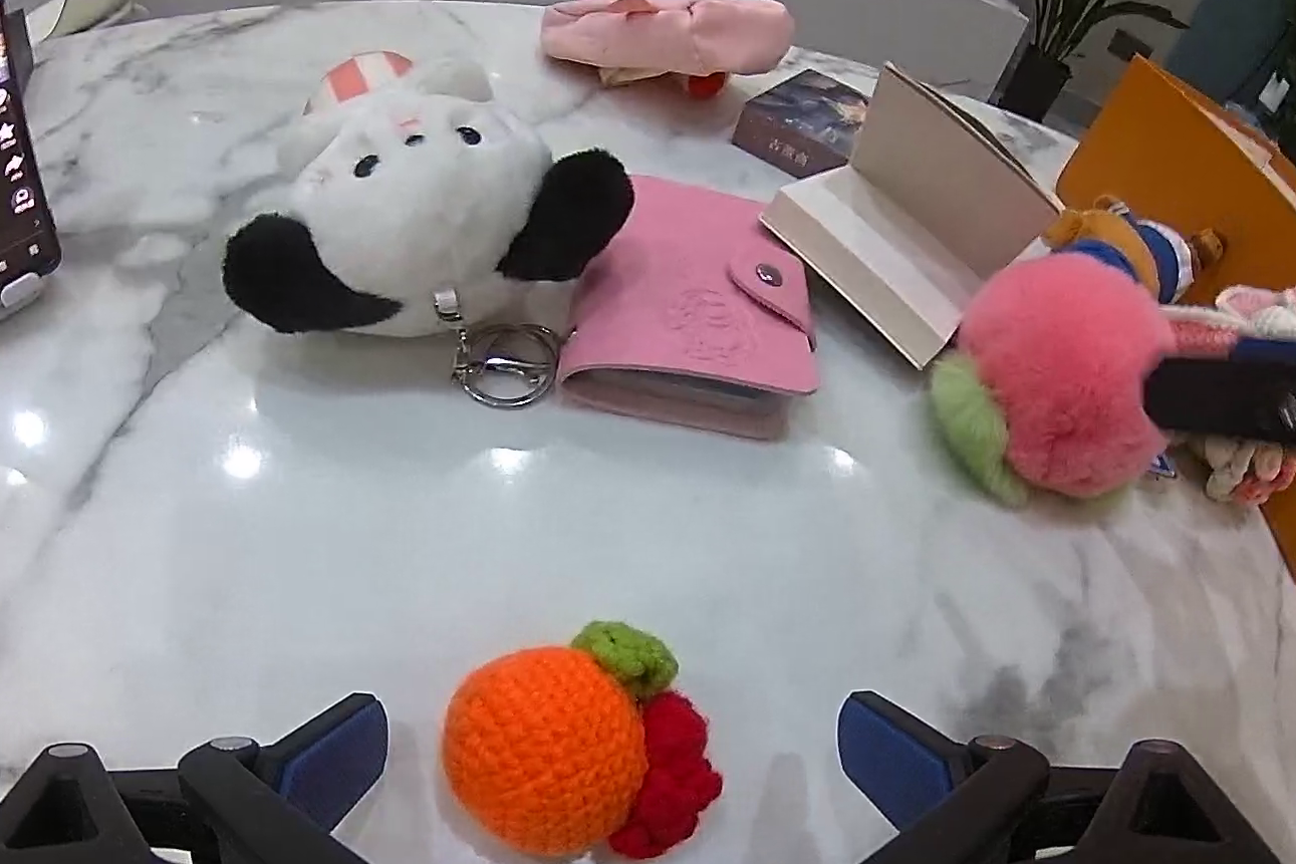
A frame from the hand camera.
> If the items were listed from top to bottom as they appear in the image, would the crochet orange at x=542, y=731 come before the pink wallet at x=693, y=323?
no
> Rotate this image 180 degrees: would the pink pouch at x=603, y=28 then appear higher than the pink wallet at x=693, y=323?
no
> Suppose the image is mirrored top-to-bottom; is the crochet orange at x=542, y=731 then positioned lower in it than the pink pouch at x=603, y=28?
no
